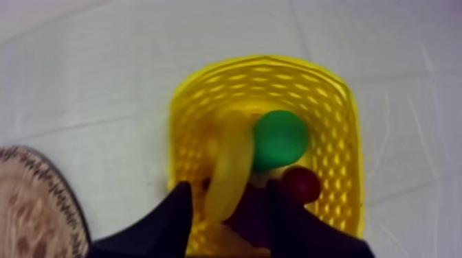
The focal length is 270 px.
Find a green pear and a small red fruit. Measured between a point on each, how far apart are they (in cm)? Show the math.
Green pear: pixel (278, 139), depth ≈ 27.0 cm
Small red fruit: pixel (302, 184), depth ≈ 27.8 cm
Offset across the image ≈ 5.7 cm
Depth offset = 27.8 - 27.0 = 0.8 cm
Total distance = √(offset across the image² + depth offset²) = √(5.7² + 0.8²) = 5.8 cm
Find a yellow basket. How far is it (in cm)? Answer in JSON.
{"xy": [337, 123], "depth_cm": 26.1}
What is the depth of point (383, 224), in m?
0.31
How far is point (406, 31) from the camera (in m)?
0.37
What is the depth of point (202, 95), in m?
0.25
